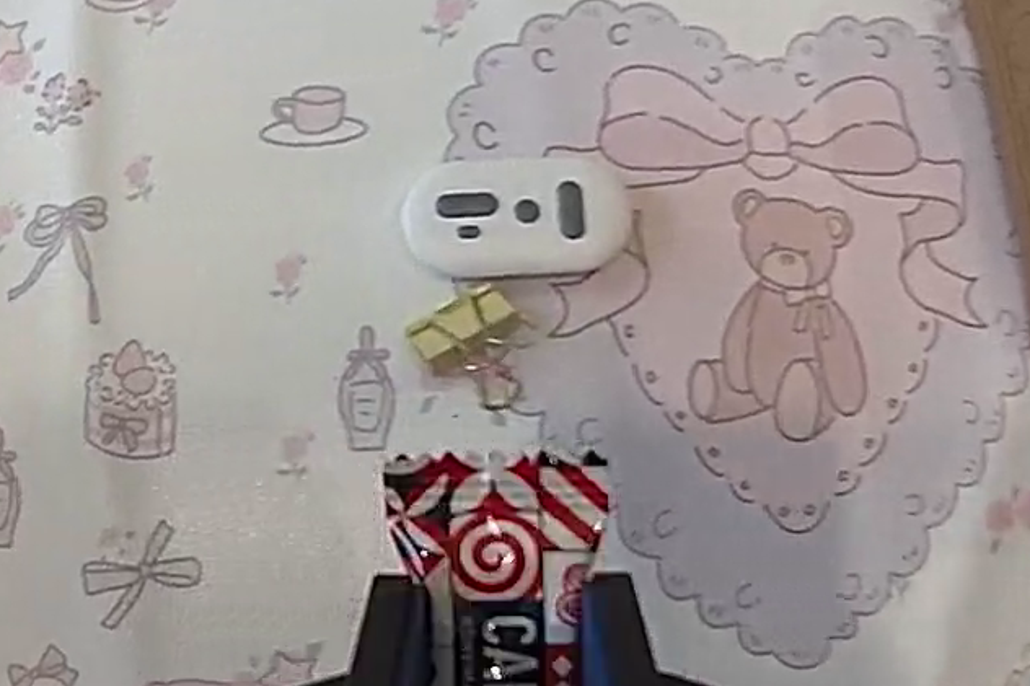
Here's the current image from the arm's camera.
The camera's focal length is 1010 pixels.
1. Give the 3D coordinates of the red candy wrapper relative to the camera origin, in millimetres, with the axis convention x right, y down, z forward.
(0, 24, 120)
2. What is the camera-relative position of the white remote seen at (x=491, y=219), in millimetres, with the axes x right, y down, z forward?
(-2, -40, 317)
